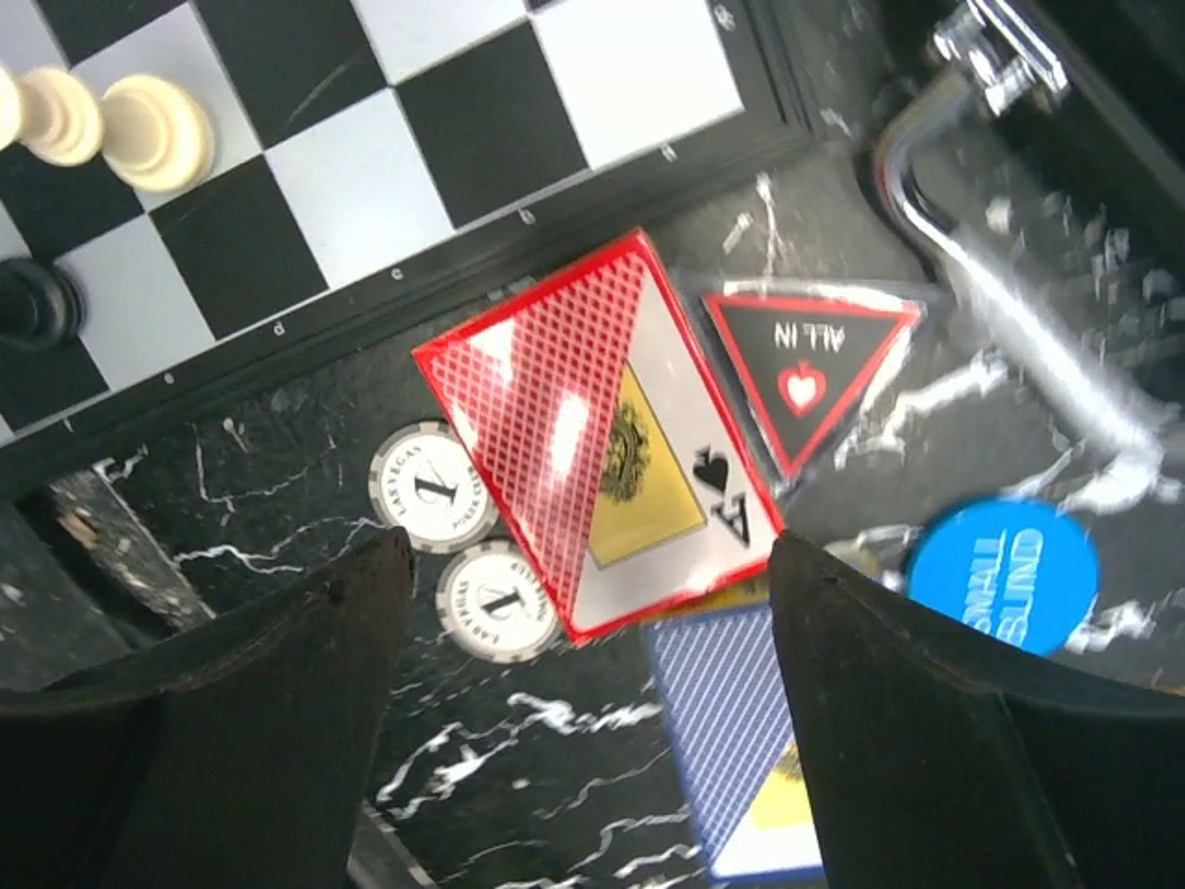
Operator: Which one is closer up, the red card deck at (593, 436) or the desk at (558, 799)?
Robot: The red card deck is nearer the lens.
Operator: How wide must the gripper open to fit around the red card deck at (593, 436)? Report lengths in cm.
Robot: roughly 7cm
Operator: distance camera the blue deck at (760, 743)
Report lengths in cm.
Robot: Approximately 20cm.
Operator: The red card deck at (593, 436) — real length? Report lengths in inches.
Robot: Best guess, 4in.
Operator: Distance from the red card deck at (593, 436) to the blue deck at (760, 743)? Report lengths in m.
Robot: Estimated: 0.10m.
